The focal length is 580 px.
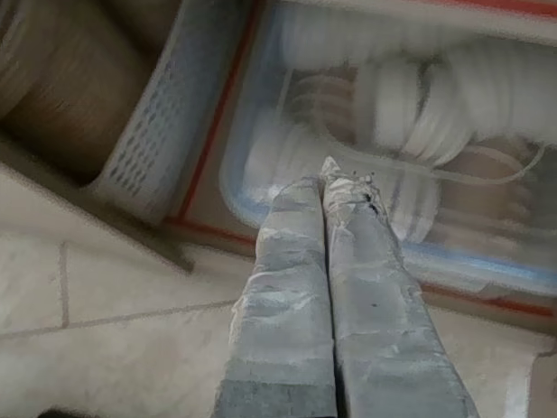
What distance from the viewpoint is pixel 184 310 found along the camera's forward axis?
75.6 centimetres

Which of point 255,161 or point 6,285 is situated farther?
point 6,285

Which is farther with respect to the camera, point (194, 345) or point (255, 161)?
point (194, 345)

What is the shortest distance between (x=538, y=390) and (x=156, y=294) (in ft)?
1.534

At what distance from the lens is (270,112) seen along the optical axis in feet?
1.687

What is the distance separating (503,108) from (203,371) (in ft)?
1.556

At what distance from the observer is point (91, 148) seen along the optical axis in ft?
1.724

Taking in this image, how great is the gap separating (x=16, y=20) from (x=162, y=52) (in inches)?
8.76

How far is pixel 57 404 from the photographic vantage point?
0.755m

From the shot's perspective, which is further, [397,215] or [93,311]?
[93,311]

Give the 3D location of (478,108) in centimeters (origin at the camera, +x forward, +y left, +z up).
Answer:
(47.5, -16.2, 8.1)

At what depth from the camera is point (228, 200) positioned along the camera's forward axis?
18.83 inches

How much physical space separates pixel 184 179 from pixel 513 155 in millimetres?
378

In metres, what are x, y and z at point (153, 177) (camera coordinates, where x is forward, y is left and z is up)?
(0.629, 0.135, 0.034)

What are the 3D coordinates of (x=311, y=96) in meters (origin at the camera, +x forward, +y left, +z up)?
(0.528, -0.030, 0.102)

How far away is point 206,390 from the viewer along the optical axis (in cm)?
72.6

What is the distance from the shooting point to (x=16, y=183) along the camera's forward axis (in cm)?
35.3

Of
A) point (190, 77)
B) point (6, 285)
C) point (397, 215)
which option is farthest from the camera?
point (6, 285)

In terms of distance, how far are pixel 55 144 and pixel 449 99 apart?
332 millimetres

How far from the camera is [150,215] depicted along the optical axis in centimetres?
65.8

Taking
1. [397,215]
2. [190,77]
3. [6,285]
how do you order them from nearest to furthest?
[397,215]
[190,77]
[6,285]

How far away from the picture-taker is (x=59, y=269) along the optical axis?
797mm

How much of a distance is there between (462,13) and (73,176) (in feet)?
1.273
